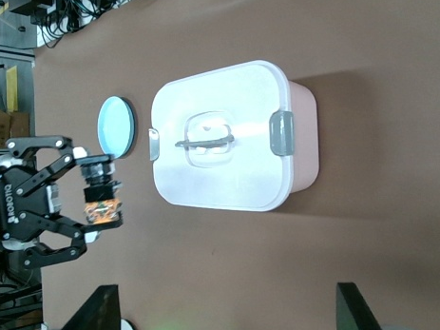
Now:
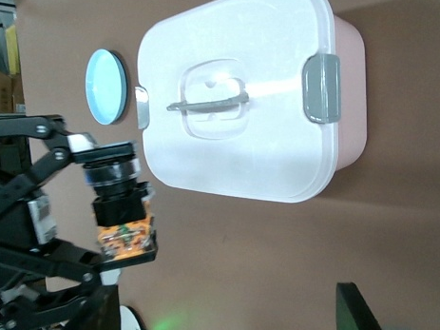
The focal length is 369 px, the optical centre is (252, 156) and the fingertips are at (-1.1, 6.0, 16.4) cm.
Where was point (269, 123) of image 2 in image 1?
[248, 155]
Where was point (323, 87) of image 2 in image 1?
[282, 132]
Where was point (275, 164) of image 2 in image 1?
[251, 184]
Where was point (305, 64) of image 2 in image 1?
[271, 117]
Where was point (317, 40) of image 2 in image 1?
[279, 102]
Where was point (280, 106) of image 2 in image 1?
[256, 144]
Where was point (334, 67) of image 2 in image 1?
[290, 119]
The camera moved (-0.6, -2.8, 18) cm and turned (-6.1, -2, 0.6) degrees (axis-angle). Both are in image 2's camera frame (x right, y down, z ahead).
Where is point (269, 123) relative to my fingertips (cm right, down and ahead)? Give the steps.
Match in image 1: (248, 155)
Lens distortion: small
Without the rotation = (248, 155) rotated by (6.1, 2, -0.6) degrees = (261, 116)
Parallax in x = 261 − 269 = -8 px, too small to triangulate
Depth ≈ 40.2 cm
Right of the camera = (x − centre x) × depth ÷ focal length = (269 − 252) × 40.2 ÷ 369 = 1.9 cm
Down from the camera = (y − centre y) × depth ÷ focal length = (123 − 156) × 40.2 ÷ 369 = -3.6 cm
Offset = (right, down, depth) − fingertips = (1.9, -3.6, 40.2) − (-1.1, 6.0, 16.4) = (3.0, -9.6, 23.8) cm
Is that point where the fingertips would close? no
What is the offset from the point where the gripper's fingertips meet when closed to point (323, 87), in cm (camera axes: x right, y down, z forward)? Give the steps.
Match in image 1: (282, 132)
Lens distortion: small
Without the rotation = (282, 132) rotated by (6.1, 2, -0.6) degrees = (295, 92)
Parallax in x = 295 − 323 = -28 px
Pixels from centre = 295 − 252 = 43 px
Depth = (focal length × move right − pixels from centre × move ahead) ÷ parallax = (369 × (-0.6) − 43 × 18) ÷ (-28) = (-221.4 − 774) ÷ (-28) = -995.4 ÷ (-28) = 35.5 cm
Right of the camera = (x − centre x) × depth ÷ focal length = (323 − 252) × 35.5 ÷ 369 = 6.8 cm
Down from the camera = (y − centre y) × depth ÷ focal length = (87 − 156) × 35.5 ÷ 369 = -6.6 cm
Offset = (right, down, depth) − fingertips = (6.8, -6.6, 35.5) − (-1.1, 6.0, 16.4) = (7.9, -12.6, 19.1) cm
Is that point where the fingertips would close? no
